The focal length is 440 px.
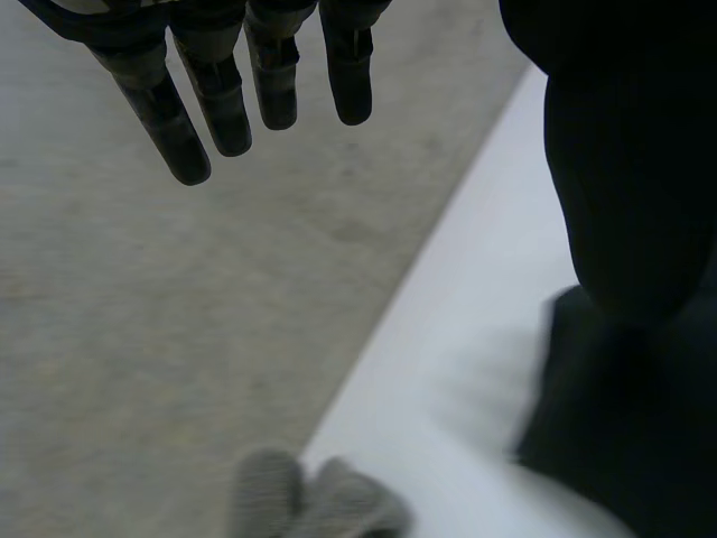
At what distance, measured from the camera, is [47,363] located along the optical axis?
0.511m

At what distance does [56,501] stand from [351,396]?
36.4cm

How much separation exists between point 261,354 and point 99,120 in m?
0.354

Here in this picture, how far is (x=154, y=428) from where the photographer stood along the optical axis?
1.771 ft

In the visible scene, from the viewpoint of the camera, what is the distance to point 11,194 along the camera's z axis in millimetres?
508

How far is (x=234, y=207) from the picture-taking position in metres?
0.576

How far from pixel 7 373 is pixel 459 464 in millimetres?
516

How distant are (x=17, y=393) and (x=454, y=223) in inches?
22.26

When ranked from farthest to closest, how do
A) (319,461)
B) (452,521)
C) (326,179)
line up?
(326,179), (319,461), (452,521)

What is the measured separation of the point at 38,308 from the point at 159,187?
0.652 ft

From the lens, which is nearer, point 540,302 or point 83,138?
point 540,302

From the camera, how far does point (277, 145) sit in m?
0.593

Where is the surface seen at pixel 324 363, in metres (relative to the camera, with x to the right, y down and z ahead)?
(-0.048, 0.124, 0.599)

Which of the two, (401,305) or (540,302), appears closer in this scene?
(540,302)

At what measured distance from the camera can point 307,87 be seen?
1.992ft

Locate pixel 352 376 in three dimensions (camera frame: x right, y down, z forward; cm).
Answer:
(-1.0, 13.9, 59.3)

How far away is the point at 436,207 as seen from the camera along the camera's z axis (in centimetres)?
65.3

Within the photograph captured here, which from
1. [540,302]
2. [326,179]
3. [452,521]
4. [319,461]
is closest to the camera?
[452,521]

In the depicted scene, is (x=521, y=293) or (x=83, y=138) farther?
(x=83, y=138)

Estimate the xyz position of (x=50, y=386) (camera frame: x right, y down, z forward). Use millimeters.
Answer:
(-362, 133, 512)

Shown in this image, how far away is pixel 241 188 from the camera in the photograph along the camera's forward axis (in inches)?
22.78

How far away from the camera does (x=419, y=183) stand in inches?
25.49

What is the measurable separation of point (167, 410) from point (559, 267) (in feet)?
1.573
